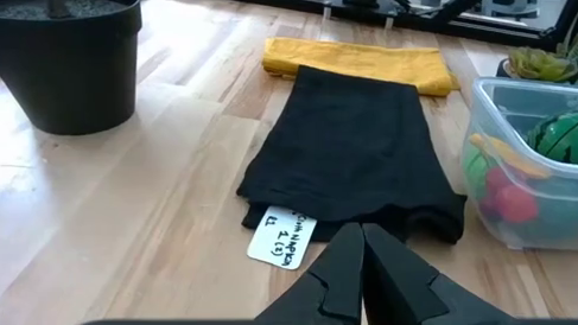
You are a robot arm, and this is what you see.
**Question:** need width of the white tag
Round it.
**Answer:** About 4 cm.

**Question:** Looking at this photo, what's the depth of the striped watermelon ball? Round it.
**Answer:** About 28 cm.

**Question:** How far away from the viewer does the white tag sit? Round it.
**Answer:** About 25 cm.

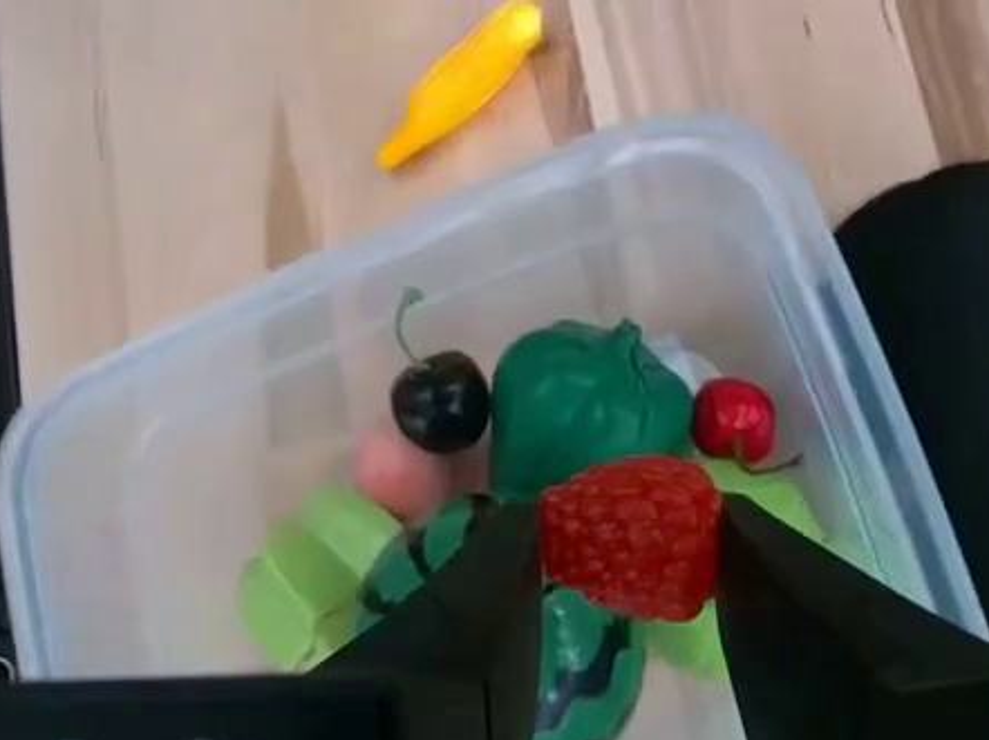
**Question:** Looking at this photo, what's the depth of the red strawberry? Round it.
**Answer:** About 10 cm.

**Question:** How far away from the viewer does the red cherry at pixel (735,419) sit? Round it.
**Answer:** About 15 cm.

